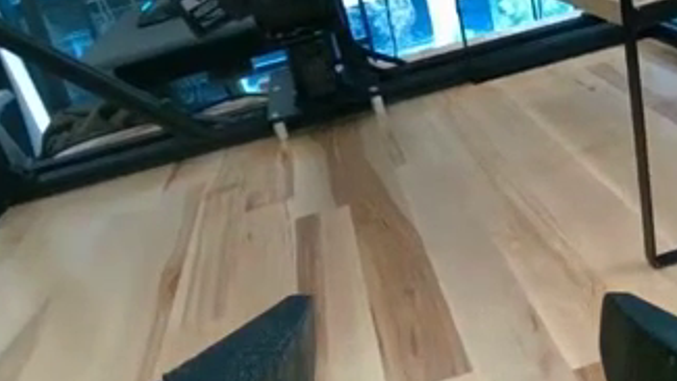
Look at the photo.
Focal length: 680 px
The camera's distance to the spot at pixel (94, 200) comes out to 711 mm.
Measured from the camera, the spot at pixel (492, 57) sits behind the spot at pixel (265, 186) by 118 mm.
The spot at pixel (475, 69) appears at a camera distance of 740 mm.
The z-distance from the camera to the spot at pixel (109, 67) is 1082 mm.
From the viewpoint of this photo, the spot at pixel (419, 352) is 357 mm away.
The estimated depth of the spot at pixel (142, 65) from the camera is 1084 mm.
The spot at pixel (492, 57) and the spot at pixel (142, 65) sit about 584 mm from each other.
